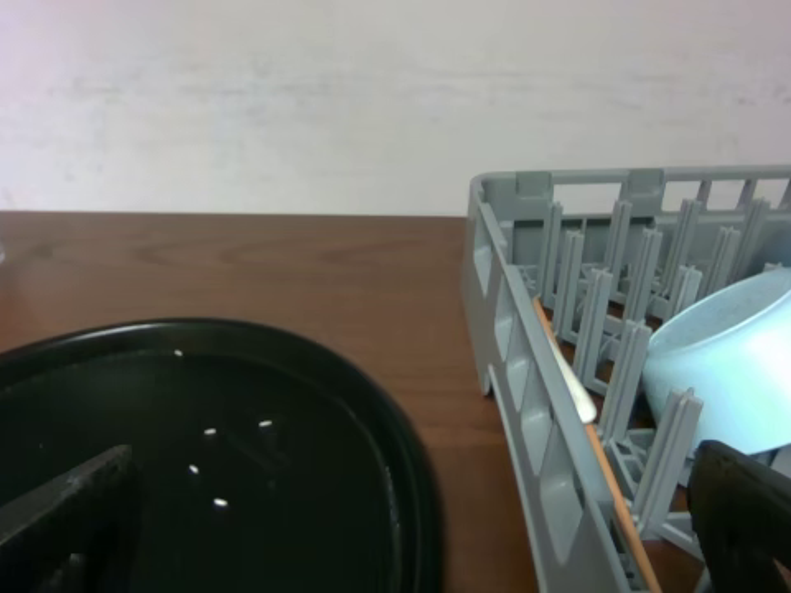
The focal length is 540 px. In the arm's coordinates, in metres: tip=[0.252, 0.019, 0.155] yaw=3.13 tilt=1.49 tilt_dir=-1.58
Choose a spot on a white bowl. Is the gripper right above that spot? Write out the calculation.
White bowl: at (786, 353)
Going straight down, the gripper lands: below the image
Gap right in the image ≈ 0.152 m
Gap up in the image ≈ 0.118 m
Image right, in the arm's axes = (cos(yaw), sin(yaw)) = (cos(3.13), sin(3.13)) = (-1.000, 0.012)
Image up, in the arm's axes = (-sin(yaw), cos(yaw)) = (-0.012, -1.000)
Move = gap right × image right + gap up × image up = 0.152 × (-1.000, 0.012) + 0.118 × (-0.012, -1.000) = (-0.153, -0.116) m
New position = tip + move = (0.252, 0.019) + (-0.153, -0.116) = (0.099, -0.097) m
Distance to move = √((-0.153)² + (-0.116)²) = 0.192 m
Lined up (within 0.02 m)? 0.192 ≥ 0.02, so no
